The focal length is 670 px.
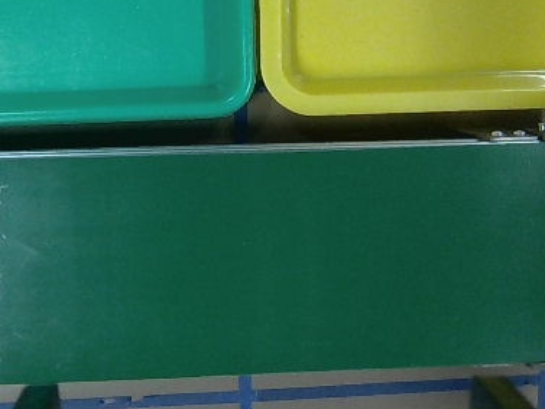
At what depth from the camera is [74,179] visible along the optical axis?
405mm

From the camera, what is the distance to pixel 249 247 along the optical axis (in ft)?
1.41

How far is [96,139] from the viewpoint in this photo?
18.43 inches

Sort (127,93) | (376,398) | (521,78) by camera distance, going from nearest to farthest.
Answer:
(127,93)
(521,78)
(376,398)

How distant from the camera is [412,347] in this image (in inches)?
18.05

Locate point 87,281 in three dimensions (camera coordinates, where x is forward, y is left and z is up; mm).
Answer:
(421, 117, -49)

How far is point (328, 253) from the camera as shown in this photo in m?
0.44

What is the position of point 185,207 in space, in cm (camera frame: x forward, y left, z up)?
(41.8, 5.4, -0.2)

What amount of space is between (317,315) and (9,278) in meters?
0.20

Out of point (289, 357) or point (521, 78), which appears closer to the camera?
point (289, 357)

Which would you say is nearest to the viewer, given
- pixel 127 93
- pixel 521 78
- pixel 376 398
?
pixel 127 93

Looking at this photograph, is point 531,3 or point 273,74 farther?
point 531,3

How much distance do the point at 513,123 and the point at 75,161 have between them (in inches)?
12.49

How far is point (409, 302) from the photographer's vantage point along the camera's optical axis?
452 mm

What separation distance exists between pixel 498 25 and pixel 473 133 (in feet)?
0.30

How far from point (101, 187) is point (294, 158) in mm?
120

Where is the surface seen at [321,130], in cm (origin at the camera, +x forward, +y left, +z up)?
(49.0, -3.5, 5.4)

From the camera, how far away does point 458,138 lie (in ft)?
1.57

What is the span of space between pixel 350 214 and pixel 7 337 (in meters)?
0.23

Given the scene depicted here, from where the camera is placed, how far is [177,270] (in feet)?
1.40

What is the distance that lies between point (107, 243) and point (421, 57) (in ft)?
0.84

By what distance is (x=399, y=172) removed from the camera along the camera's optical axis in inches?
16.94

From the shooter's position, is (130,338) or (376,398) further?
(376,398)
